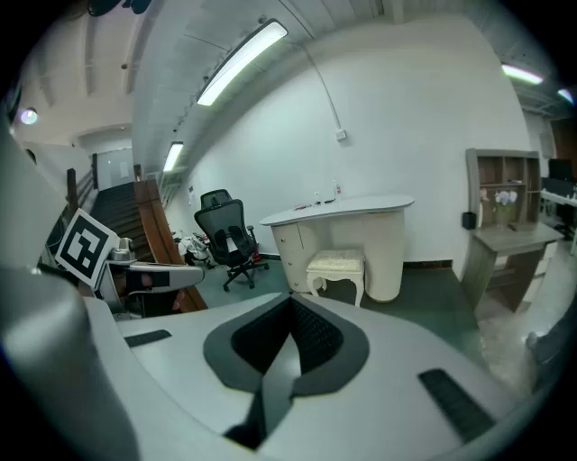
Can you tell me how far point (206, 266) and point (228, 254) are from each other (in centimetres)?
145.6

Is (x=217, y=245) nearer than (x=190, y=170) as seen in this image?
Yes

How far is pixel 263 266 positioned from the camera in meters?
1.924

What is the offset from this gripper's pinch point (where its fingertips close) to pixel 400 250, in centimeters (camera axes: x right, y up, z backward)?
(70.8, -8.9, -60.7)

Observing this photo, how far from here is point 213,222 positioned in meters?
1.277

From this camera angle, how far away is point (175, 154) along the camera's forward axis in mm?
1817

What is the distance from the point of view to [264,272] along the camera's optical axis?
1.751 metres

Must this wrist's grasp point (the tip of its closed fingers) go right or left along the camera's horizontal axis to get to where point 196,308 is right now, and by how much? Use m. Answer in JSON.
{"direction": "left", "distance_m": 0.685}

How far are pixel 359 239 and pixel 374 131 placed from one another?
96.4 centimetres

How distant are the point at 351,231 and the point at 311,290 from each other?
676 millimetres

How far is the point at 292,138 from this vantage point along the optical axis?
1.255 meters

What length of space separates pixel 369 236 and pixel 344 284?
580mm

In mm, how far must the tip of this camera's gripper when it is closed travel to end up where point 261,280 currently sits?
1640

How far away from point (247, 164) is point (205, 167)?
52.76 inches

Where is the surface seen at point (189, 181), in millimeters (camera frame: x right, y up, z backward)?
(-2558, 1206, -2938)

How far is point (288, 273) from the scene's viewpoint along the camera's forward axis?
1.165 m

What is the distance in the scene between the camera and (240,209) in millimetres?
1384

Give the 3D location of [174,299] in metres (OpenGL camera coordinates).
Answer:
(-0.157, -0.097, -0.140)

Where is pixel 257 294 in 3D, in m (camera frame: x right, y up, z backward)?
(-0.341, -0.711, -1.345)

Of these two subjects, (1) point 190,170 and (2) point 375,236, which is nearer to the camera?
(2) point 375,236

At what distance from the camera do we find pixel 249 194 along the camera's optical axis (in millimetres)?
1836

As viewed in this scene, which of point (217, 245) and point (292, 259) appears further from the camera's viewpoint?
point (217, 245)

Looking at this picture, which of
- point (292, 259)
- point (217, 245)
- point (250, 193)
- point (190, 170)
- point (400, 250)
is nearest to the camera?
point (400, 250)

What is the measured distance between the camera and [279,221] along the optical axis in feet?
3.301

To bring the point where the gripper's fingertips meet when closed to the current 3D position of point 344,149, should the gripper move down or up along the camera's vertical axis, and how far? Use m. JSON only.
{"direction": "up", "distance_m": 0.734}

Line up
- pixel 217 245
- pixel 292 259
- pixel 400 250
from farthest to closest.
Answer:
pixel 217 245
pixel 292 259
pixel 400 250

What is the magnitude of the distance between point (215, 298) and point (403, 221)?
1942mm
